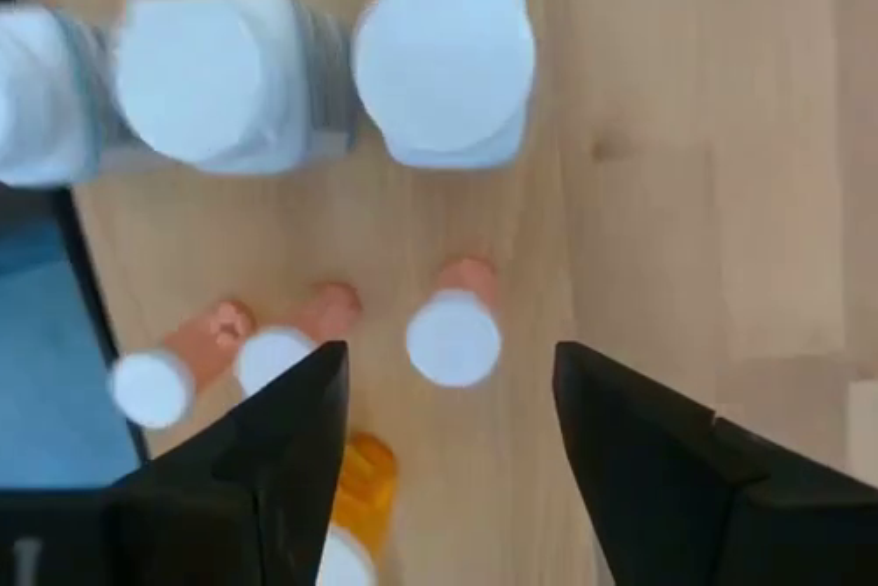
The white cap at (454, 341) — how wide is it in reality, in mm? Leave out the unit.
26
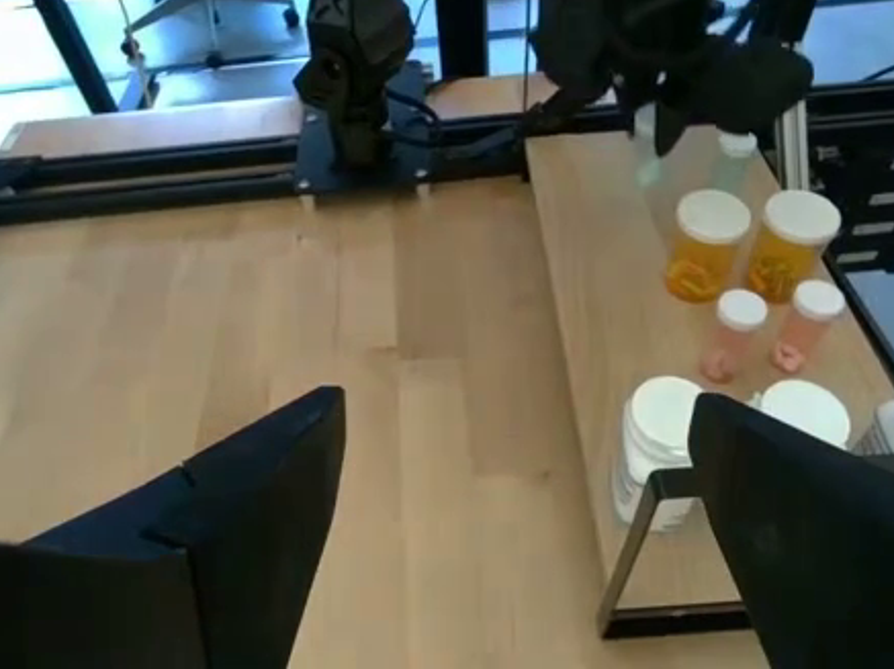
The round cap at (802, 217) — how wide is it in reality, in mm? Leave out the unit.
47
